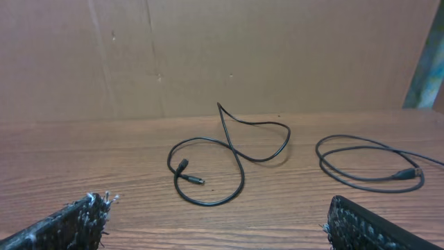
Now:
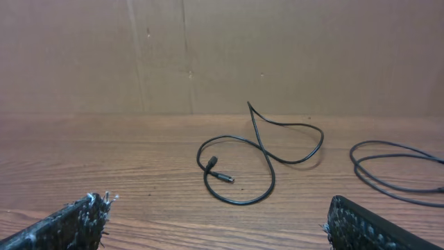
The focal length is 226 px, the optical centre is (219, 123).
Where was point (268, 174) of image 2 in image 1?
[238, 173]
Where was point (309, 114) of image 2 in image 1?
[279, 113]
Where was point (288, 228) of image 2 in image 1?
[257, 225]
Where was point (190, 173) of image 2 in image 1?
[160, 178]
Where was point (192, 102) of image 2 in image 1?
[163, 105]
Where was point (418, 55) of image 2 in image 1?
[372, 54]
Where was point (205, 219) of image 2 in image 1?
[174, 223]
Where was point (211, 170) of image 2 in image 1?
[182, 173]
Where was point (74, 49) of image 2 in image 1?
[32, 54]
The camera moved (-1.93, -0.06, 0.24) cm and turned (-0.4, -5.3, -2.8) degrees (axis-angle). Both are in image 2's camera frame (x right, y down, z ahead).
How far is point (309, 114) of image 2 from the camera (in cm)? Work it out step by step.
Match in image 1: (279, 113)
Lens distortion: small
Corrected for the turn = (279, 113) rotated by (0.4, 5.3, 2.8) degrees = (302, 115)
Disparity in x = 302 - 309 = -7 px, too small to triangulate
Depth by eye ≈ 61.0 cm
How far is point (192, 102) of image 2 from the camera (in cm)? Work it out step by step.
Match in image 1: (163, 105)
Lens distortion: small
Corrected for the turn = (163, 105) rotated by (0.4, 5.3, 2.8) degrees = (186, 102)
Disparity in x = 186 - 192 = -6 px, too small to triangulate
Depth by eye ≈ 64.1 cm
